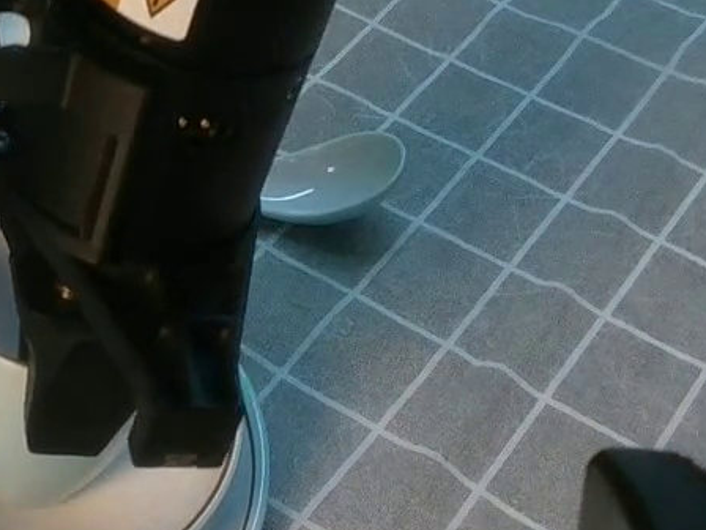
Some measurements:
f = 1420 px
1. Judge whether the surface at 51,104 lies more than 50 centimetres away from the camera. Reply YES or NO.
NO.
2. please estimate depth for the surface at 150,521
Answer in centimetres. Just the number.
43.5
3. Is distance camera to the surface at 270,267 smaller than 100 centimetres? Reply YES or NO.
YES.
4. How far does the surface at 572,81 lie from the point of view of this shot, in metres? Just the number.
0.637
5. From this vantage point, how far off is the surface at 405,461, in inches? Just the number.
19.1
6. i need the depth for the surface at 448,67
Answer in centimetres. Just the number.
63.5
